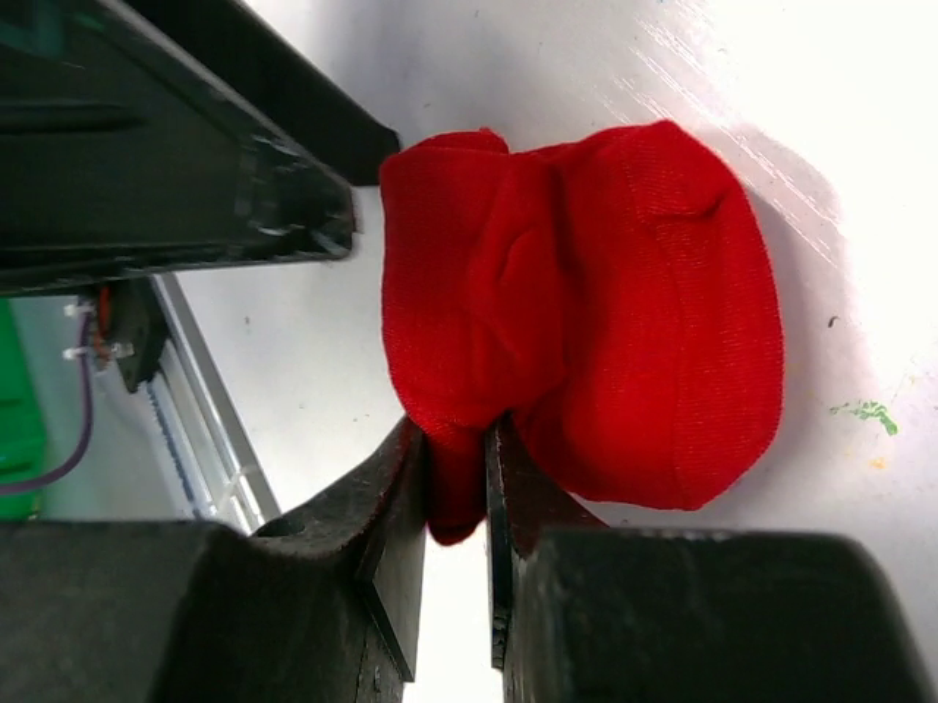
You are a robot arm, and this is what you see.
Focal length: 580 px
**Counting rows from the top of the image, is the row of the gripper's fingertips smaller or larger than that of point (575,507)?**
smaller

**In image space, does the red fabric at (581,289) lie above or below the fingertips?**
above

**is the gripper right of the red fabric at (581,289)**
no

